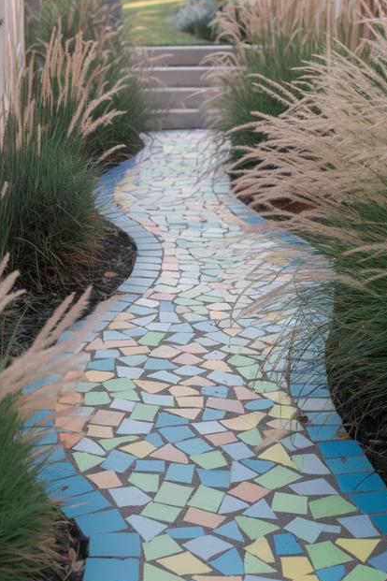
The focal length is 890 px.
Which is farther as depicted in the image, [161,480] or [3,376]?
[161,480]

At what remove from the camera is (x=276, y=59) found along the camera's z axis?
583 centimetres

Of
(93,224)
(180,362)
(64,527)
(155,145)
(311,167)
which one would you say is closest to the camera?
(64,527)

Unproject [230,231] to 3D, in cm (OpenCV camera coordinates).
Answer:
(22, -35, 536)

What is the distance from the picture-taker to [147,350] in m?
3.77

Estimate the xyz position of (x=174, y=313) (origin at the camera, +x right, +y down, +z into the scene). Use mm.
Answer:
(-89, 108, 4165)

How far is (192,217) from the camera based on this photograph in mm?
5668

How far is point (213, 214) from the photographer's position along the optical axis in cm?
572

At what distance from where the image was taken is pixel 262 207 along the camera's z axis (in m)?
5.79

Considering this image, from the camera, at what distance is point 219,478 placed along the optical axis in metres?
2.84

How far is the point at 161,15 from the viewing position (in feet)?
47.6

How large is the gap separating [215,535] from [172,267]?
93.3 inches

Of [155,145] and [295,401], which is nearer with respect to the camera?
[295,401]

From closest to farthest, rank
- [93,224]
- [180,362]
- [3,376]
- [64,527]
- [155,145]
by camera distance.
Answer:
1. [3,376]
2. [64,527]
3. [180,362]
4. [93,224]
5. [155,145]

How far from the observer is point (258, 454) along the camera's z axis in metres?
2.97

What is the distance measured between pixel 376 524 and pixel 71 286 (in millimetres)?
2174

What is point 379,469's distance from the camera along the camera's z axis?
9.47ft

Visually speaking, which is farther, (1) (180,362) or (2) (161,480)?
(1) (180,362)

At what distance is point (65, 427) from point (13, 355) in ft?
1.27

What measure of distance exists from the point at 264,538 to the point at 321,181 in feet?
3.55

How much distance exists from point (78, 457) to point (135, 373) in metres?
0.67

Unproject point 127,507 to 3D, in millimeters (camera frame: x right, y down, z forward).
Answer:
(-194, 637, 2670)

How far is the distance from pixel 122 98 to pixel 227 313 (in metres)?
3.33
